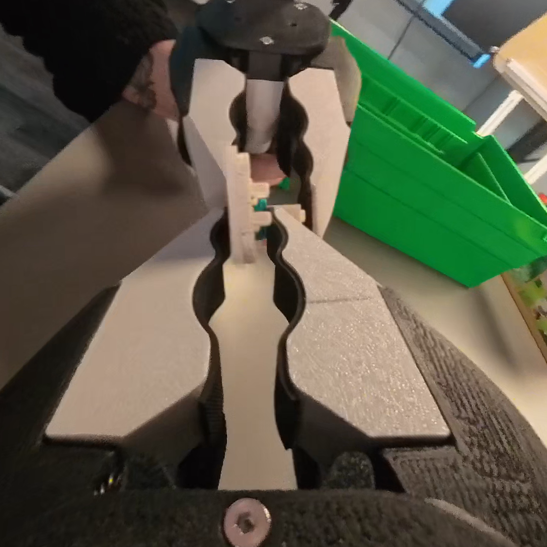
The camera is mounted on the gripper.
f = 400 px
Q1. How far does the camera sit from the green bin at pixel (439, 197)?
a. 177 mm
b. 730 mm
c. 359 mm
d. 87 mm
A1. c

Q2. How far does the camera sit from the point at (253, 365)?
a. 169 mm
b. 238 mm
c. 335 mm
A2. b

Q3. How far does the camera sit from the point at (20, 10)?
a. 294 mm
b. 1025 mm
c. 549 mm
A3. a

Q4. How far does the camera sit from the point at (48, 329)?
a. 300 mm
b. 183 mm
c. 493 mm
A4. b

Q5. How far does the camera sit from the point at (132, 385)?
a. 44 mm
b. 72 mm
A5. b

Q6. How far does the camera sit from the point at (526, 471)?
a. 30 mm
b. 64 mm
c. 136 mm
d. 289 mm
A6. b

